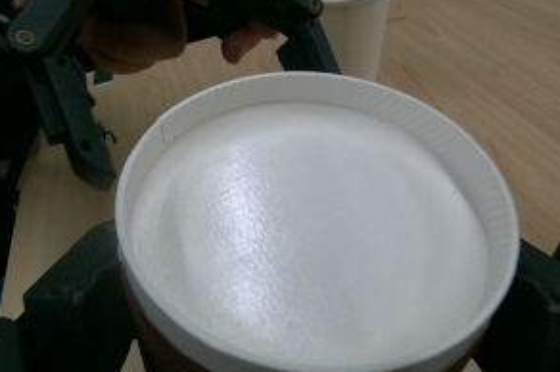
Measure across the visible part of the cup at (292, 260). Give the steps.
Actual span ≈ 6.3 cm
Endpoints: (121, 260), (514, 260)
Span in pixels = 514 - 121 = 393 px
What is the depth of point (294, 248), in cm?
7.4
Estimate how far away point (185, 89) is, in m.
0.404
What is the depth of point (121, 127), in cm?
37.6
